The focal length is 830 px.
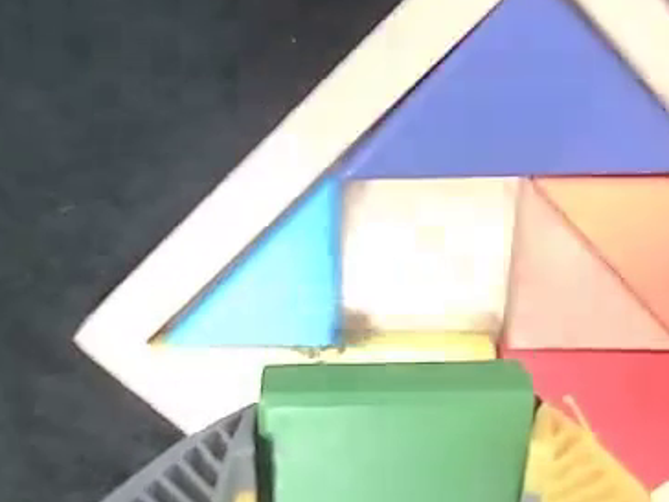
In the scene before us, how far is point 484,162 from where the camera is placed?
147 mm

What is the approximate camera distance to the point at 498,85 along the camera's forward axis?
14.1 centimetres

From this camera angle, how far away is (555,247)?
0.15 m

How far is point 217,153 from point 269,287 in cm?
2.7

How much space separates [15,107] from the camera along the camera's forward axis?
6.04 inches

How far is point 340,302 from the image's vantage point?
16.2 centimetres

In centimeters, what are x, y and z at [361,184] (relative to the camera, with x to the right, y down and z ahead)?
(0.5, -1.2, 15.3)

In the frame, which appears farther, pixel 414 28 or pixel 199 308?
pixel 199 308

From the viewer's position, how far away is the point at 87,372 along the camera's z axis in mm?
174

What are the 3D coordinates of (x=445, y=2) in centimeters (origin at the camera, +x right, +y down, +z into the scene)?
(1.8, -4.0, 13.8)

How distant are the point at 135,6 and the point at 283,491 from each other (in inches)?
3.37

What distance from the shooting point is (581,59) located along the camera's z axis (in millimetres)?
142

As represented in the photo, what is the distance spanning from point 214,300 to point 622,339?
0.259 ft

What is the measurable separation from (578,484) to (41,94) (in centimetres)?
11.2

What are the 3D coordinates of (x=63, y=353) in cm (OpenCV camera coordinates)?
(-5.6, 2.1, 17.2)

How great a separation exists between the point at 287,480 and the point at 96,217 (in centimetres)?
7.0

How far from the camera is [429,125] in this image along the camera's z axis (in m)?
0.14

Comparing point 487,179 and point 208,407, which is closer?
point 487,179

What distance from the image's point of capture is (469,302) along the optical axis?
16.2cm

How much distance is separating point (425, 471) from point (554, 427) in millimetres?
20
